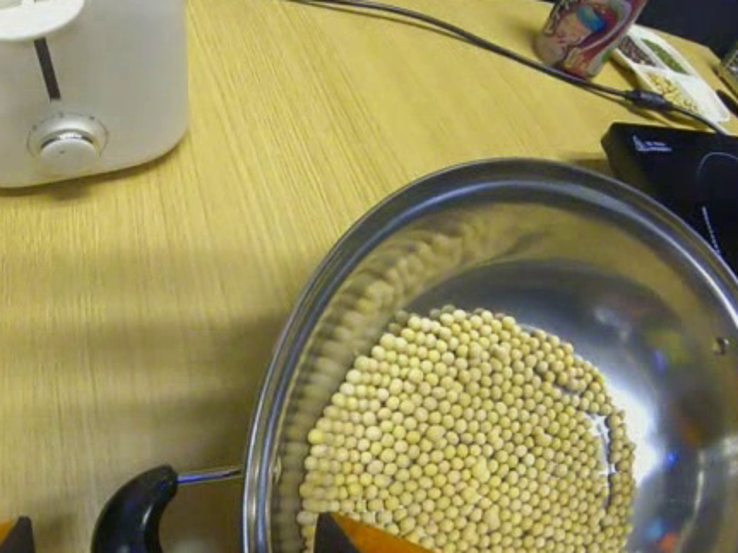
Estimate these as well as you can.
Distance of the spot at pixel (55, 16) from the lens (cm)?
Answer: 14 centimeters.
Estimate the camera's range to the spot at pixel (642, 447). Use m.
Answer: 0.25 meters.
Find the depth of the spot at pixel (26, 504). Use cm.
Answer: 17 centimeters.
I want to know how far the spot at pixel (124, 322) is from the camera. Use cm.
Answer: 22 centimeters.
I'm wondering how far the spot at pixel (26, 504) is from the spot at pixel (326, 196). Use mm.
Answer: 218 millimeters.
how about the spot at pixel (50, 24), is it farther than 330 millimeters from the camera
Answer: No.
